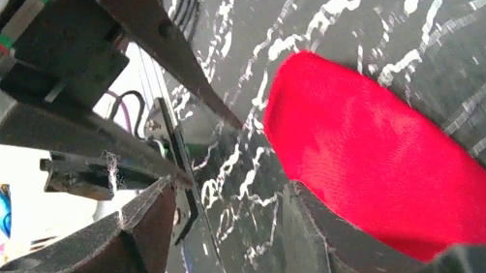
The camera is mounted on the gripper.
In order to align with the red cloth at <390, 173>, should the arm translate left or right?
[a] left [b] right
b
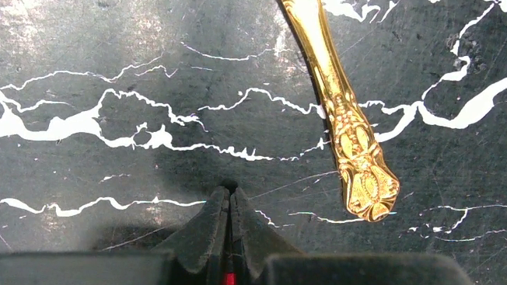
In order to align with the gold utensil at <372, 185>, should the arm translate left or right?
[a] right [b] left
a
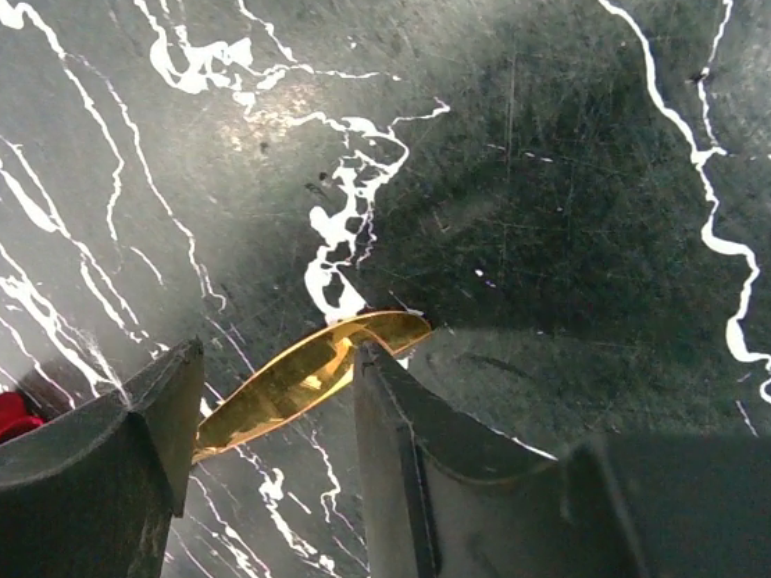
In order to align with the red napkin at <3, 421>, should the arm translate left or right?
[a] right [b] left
b
